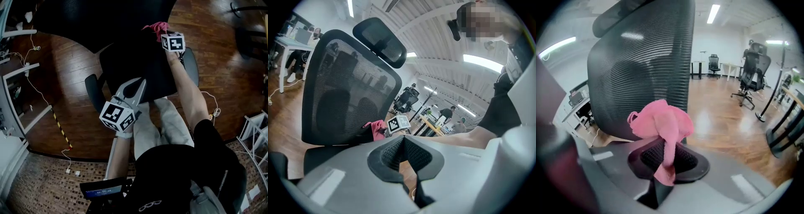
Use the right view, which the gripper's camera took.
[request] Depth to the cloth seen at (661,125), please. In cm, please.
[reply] approx. 9.4 centimeters
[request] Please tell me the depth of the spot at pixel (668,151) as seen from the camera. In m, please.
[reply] approx. 0.086 meters
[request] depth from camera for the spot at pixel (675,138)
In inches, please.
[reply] approx. 3.4 inches
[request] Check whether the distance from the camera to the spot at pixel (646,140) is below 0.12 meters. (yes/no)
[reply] yes
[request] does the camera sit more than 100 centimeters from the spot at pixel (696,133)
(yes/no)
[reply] no
